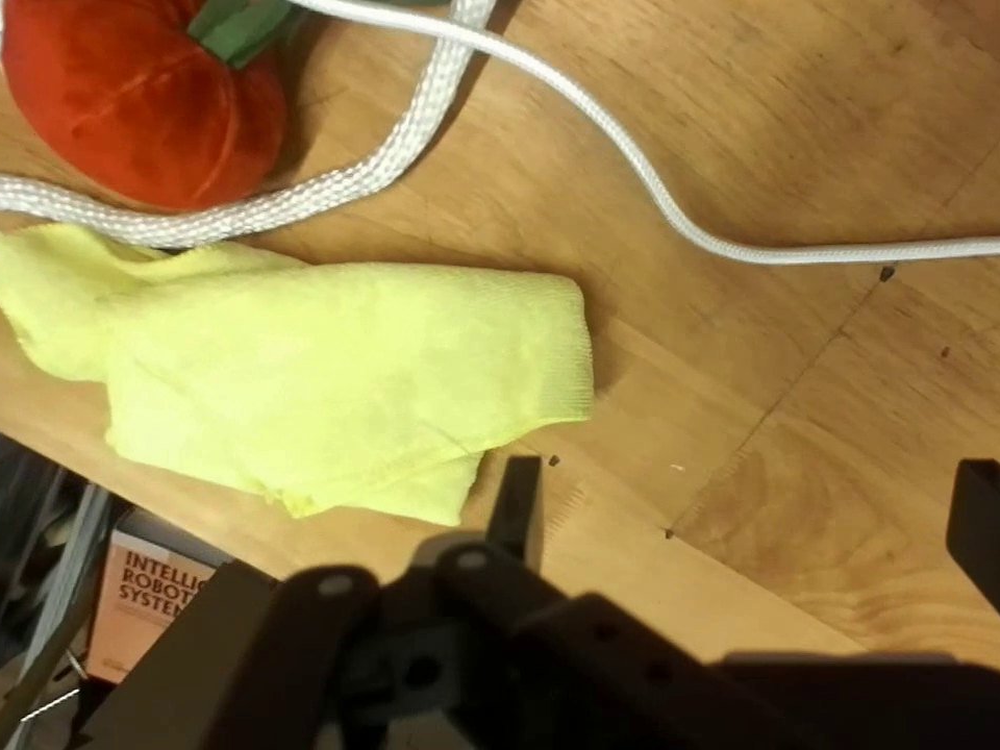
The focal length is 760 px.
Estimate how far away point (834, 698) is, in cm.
8.9
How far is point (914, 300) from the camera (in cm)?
30.1
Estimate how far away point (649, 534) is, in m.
0.363
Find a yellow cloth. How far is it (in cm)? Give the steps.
Position in the image: (331, 376)
Endpoints: (24, 354), (589, 413)
Size in pixels = √((589 - 24)² + (413 - 354)²) = 568 px
Physical size ≈ 21.6 cm
Depth = focal length × physical size / size in pixels = 760 × 21.6 / 568 = 28.9 cm
